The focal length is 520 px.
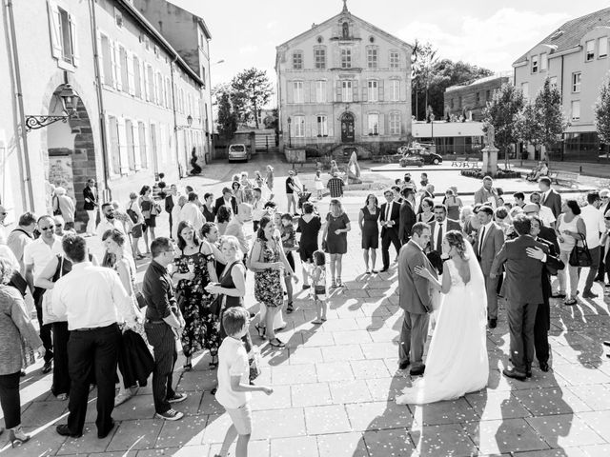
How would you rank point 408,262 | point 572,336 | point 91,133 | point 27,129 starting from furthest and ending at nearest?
1. point 91,133
2. point 27,129
3. point 572,336
4. point 408,262

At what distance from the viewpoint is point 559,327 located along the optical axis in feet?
24.8

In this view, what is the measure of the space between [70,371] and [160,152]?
22.4 meters

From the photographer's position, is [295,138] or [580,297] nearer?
[580,297]

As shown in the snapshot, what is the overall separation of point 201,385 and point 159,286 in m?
1.65

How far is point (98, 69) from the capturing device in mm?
16859

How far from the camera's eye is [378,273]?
10.8 meters

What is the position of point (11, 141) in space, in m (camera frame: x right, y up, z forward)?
(-6.36, 1.89, 11.38)

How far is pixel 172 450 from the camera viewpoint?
482 cm

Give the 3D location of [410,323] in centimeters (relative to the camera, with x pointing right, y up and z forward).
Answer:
(126, -113, 627)

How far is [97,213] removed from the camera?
53.2ft

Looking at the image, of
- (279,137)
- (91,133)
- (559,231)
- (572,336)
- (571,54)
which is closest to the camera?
(572,336)

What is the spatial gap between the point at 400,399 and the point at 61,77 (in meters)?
12.8

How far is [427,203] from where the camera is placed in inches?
356

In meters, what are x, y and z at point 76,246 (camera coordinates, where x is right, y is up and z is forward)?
(-2.11, -0.16, 4.85)

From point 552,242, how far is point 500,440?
3.41 m

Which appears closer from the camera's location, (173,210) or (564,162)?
(173,210)

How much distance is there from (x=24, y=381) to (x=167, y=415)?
7.32ft

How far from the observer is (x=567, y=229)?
8.66 meters

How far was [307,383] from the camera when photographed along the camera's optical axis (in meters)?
6.11

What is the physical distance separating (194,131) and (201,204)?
29630mm

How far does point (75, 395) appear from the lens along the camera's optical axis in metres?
5.03
